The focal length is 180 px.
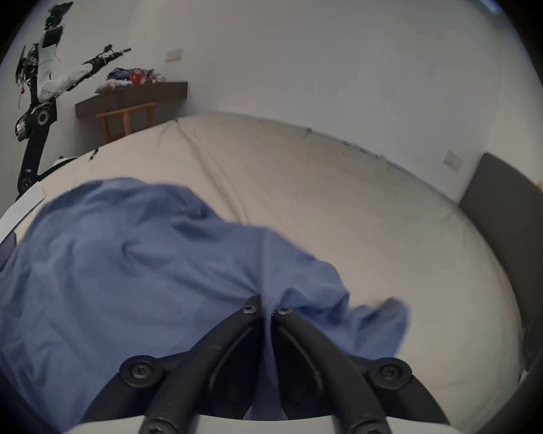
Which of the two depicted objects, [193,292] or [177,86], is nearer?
[193,292]

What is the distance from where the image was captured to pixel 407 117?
0.756m

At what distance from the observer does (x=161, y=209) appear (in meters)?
0.208

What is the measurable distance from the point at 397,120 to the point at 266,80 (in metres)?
0.840

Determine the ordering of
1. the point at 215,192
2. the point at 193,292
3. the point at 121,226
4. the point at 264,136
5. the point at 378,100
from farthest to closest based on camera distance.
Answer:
1. the point at 378,100
2. the point at 264,136
3. the point at 215,192
4. the point at 121,226
5. the point at 193,292

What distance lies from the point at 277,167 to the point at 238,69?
0.979 metres

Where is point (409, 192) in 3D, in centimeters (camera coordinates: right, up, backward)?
(56.5, 10.4, -58.1)

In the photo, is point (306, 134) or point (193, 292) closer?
point (193, 292)

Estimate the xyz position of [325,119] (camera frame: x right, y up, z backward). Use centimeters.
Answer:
(33.0, 59.9, -94.9)

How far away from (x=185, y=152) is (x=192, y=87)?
105.3 cm

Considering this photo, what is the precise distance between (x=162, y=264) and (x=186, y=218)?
6.9 centimetres

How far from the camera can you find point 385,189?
1.703 ft

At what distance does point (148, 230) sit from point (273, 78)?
1.130 meters

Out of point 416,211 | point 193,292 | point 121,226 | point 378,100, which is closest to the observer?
point 193,292

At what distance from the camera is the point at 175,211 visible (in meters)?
0.214

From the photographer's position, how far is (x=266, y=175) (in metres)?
0.395

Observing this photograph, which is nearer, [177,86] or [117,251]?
[117,251]

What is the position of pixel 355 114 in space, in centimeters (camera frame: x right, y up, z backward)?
(50.3, 61.1, -87.5)

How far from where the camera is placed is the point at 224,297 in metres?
0.150

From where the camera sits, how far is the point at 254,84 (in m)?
0.932

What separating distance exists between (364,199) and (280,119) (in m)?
0.870

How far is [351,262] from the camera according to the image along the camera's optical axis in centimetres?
23.9

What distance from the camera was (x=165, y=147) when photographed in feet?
1.469
